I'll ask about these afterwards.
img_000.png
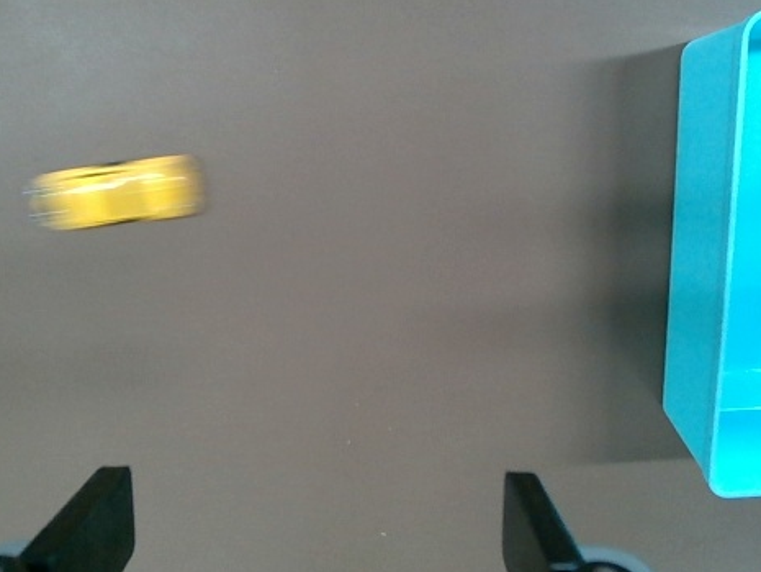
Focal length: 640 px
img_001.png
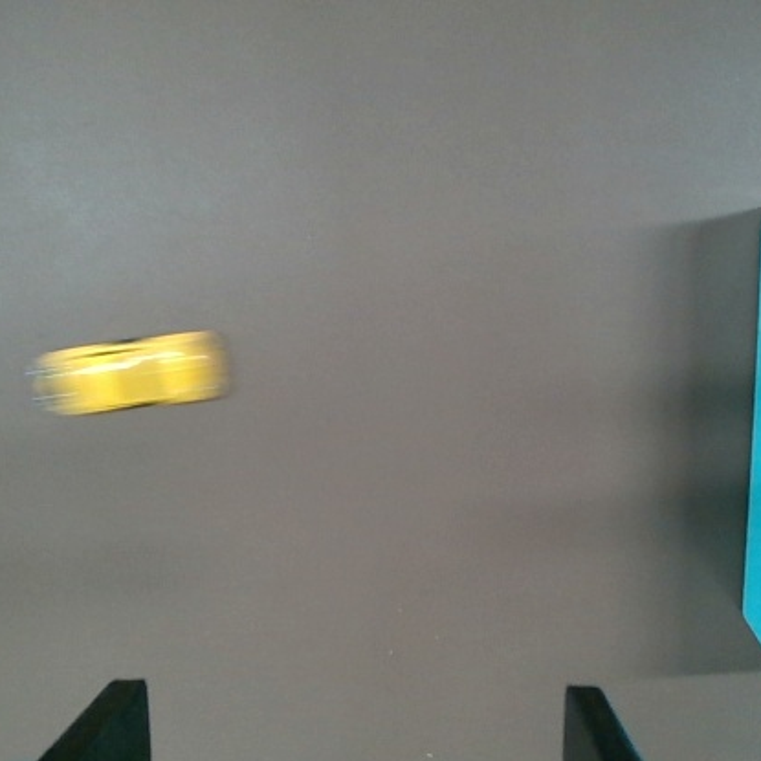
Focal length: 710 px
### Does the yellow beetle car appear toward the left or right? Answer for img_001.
left

